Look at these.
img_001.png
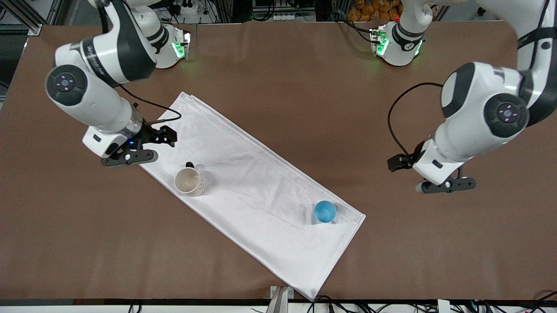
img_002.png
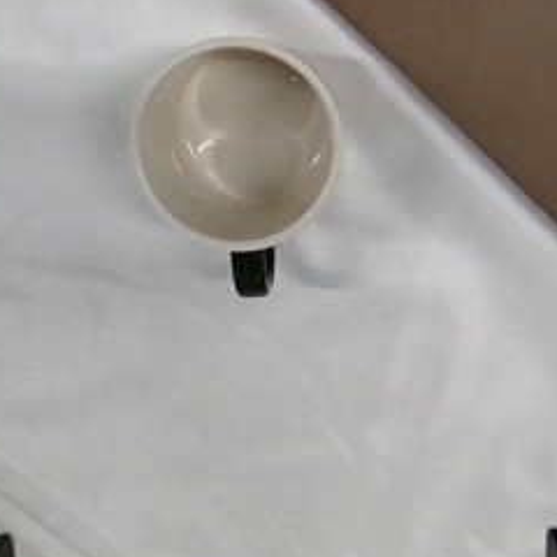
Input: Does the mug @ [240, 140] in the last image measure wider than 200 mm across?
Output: No.
